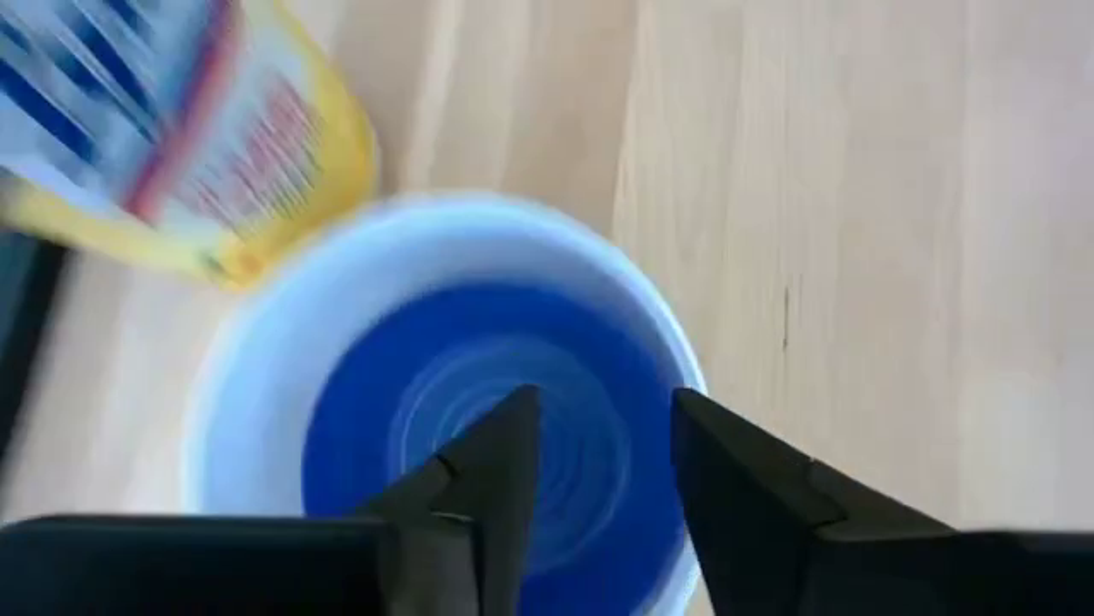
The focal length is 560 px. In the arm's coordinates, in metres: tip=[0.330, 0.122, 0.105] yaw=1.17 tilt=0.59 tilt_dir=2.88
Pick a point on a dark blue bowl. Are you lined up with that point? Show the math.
Dark blue bowl: at (590, 399)
Spot straight below the gripper: (604, 425)
Gap right in the picture ≈ -0.005 m
Gap up in the picture ≈ 0.009 m
Picture right, in the arm's axes = (cos(yaw), sin(yaw)) = (cos(1.17), sin(1.17)) = (0.390, 0.921)
Picture up, in the arm's axes = (-sin(yaw), cos(yaw)) = (-0.921, 0.390)
Move = gap right * picture right + gap up * picture up = -0.005 * (0.390, 0.921) + 0.009 * (-0.921, 0.390) = (-0.010, -0.001) m
New position = tip + move = (0.330, 0.122) + (-0.010, -0.001) = (0.320, 0.121) m
Length of the move = sqrt((-0.010)^2 + (-0.001)^2) = 0.010 m
Lined up (within 0.02 m)? 0.010 < 0.02, so yes
